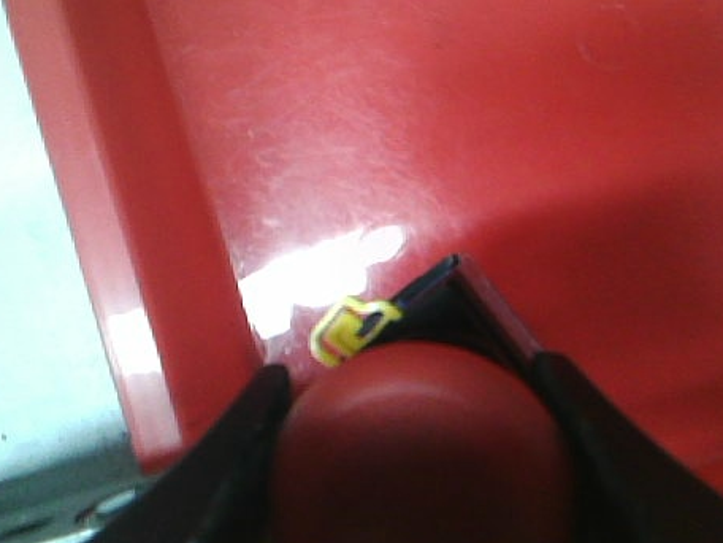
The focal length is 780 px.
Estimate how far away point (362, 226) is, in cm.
20.5
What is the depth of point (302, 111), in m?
0.206
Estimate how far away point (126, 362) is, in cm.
17.9
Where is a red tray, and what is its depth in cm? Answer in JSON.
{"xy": [538, 84], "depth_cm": 20.2}
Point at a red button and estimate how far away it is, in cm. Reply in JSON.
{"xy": [419, 473], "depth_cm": 8.6}
